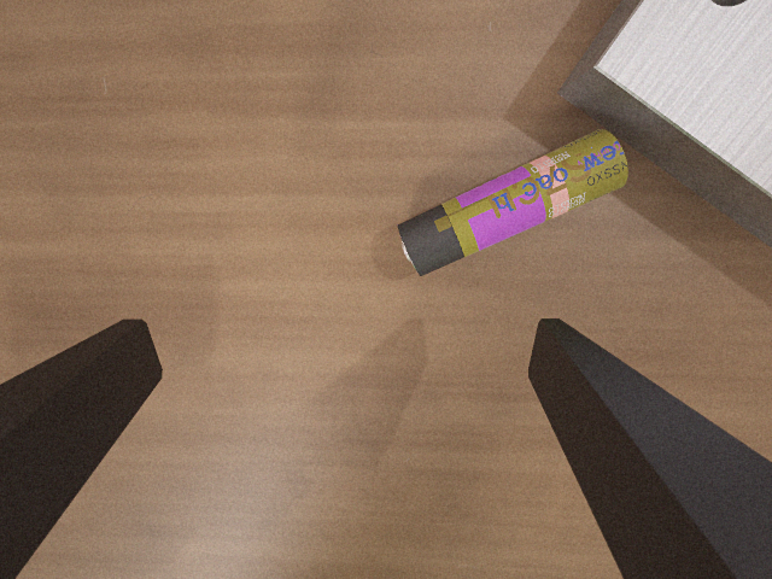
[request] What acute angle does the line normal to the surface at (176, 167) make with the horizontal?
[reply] 90°.
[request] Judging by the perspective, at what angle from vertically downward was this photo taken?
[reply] 15°.
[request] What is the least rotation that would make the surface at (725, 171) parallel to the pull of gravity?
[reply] 1°.
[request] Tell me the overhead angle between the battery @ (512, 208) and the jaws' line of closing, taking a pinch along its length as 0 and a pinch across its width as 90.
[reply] 25°.
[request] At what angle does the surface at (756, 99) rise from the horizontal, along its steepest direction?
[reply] 0°.
